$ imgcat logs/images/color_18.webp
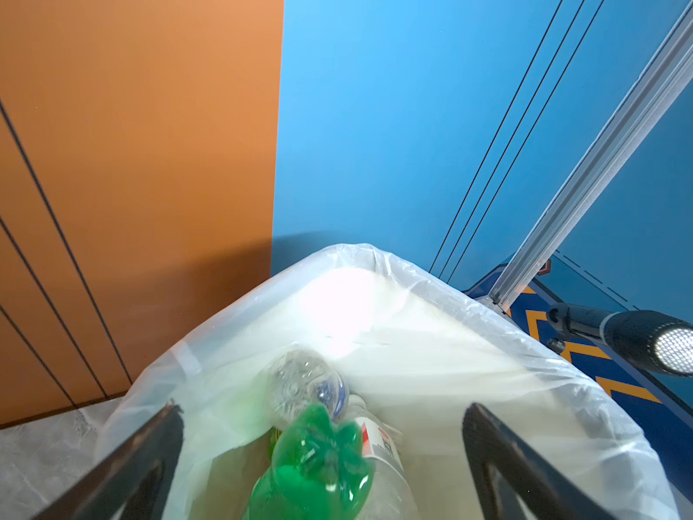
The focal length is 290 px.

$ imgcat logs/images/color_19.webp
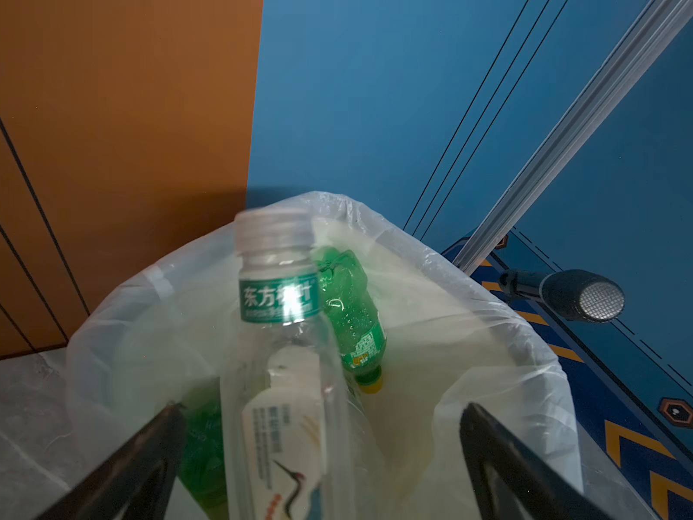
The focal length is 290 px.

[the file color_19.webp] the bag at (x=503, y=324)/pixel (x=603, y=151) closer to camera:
the bag at (x=503, y=324)
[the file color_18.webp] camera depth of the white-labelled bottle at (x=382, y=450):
258 mm
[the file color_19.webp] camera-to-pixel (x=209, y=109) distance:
279 mm
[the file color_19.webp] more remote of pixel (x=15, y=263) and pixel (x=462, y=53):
pixel (x=462, y=53)
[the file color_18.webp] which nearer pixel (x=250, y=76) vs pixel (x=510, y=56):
pixel (x=250, y=76)
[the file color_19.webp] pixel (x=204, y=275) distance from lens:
191 mm
